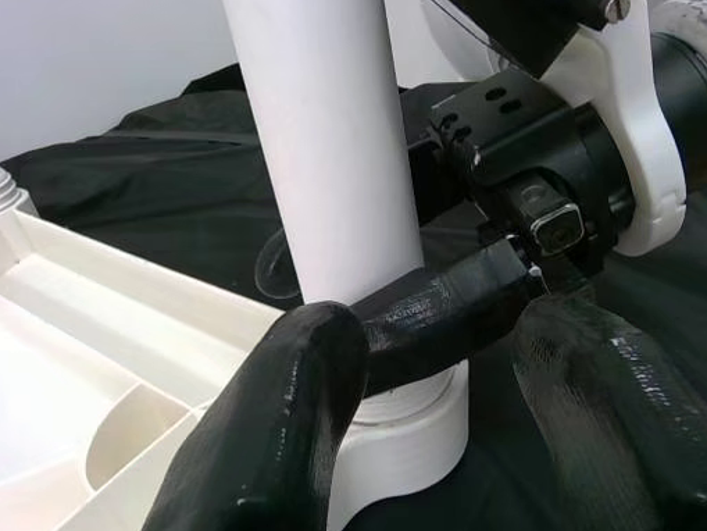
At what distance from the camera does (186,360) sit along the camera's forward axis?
0.860 ft

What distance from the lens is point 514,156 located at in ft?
0.456

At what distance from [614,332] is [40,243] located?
0.363 m

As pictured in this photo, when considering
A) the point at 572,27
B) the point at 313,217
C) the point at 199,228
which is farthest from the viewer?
the point at 199,228

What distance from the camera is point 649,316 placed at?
23.2 cm

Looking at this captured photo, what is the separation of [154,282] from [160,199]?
0.148 meters

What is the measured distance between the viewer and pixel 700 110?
14.3 cm

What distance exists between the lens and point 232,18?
0.134 meters

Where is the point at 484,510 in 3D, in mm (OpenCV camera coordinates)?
(41, 77, 173)

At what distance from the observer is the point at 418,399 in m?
0.173

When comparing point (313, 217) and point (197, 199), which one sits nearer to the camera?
point (313, 217)

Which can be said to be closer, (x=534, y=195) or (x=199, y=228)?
(x=534, y=195)

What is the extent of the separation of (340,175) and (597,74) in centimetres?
6.4

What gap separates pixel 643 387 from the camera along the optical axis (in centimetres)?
6.4

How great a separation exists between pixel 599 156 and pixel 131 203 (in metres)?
0.355

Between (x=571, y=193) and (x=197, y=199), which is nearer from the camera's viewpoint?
(x=571, y=193)

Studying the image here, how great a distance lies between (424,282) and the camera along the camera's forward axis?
138 millimetres

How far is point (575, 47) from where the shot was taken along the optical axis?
0.420 ft

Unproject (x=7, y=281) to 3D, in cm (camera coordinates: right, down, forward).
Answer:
(-20.7, 1.0, 35.5)

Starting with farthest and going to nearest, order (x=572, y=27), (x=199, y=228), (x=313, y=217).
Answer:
(x=199, y=228)
(x=313, y=217)
(x=572, y=27)

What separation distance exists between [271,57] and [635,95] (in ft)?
0.278

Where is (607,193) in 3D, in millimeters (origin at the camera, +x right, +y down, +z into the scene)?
(64, -18, 138)

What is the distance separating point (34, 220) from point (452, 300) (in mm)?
305
